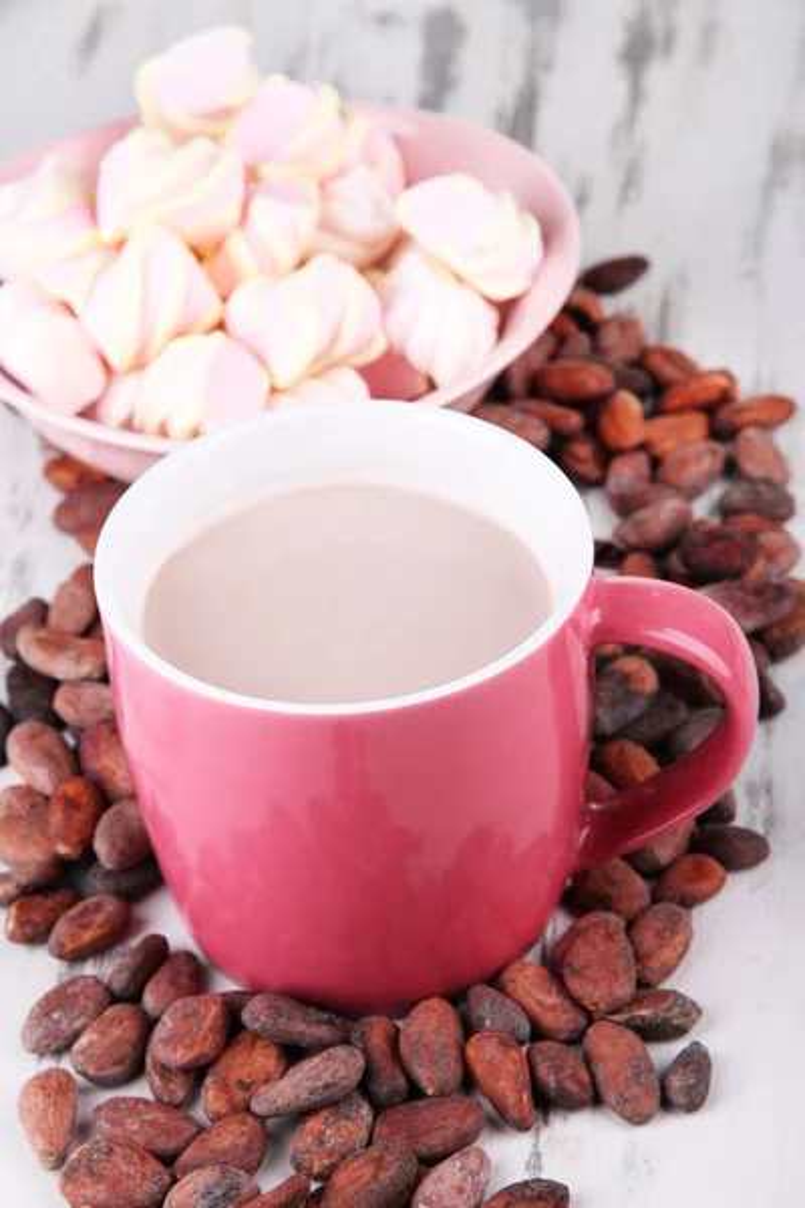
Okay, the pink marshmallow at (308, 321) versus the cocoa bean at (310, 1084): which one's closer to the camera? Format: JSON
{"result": "cocoa bean"}

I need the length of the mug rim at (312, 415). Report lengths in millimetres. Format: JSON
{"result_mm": 86}

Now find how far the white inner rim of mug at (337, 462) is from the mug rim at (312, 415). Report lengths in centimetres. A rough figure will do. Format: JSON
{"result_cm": 1}

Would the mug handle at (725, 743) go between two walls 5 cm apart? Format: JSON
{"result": true}

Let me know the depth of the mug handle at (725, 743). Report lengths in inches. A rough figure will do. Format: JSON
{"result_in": 19}

